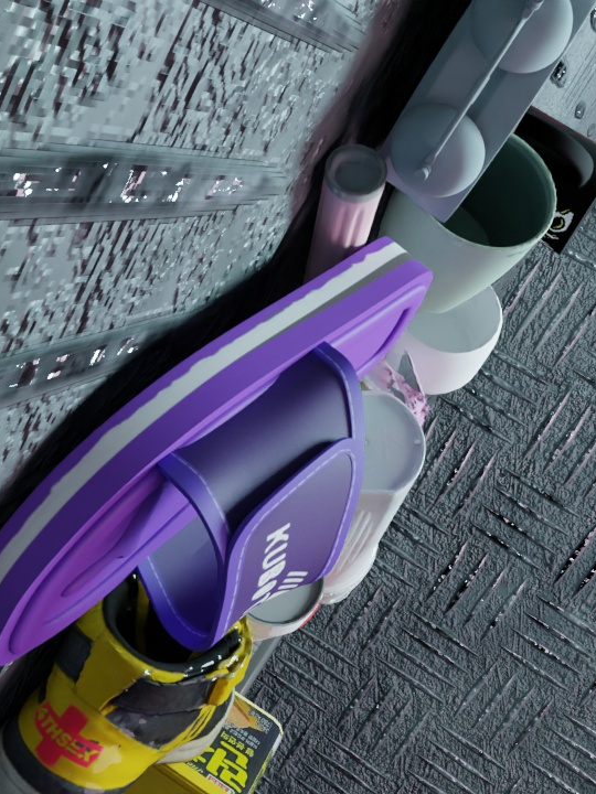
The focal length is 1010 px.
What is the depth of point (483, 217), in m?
0.555
